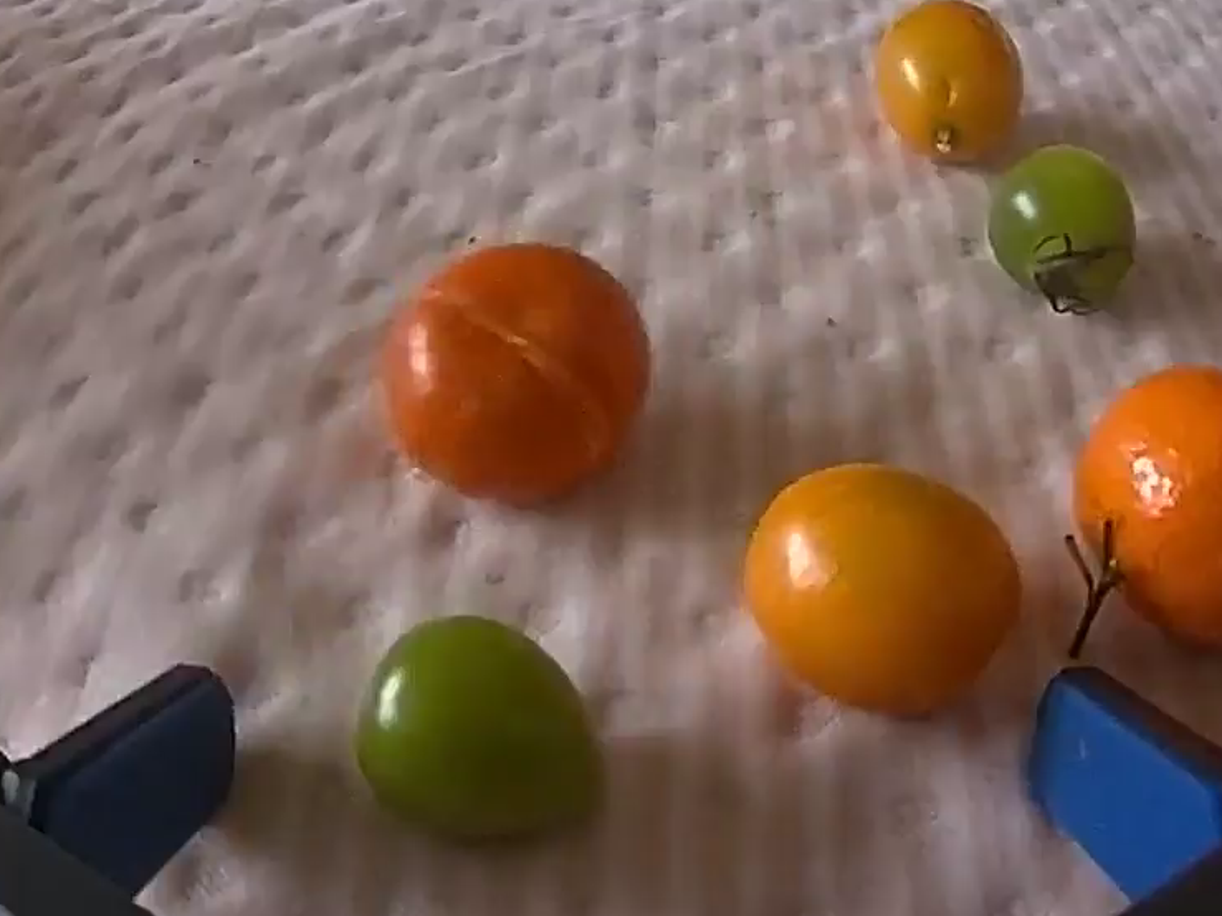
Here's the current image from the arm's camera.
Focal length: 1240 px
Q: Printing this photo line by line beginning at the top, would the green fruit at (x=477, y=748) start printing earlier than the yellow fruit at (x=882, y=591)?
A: no
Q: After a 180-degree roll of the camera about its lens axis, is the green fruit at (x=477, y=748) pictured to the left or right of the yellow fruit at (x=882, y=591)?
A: right
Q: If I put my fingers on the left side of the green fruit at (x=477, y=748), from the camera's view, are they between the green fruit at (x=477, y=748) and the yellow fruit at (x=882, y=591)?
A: no
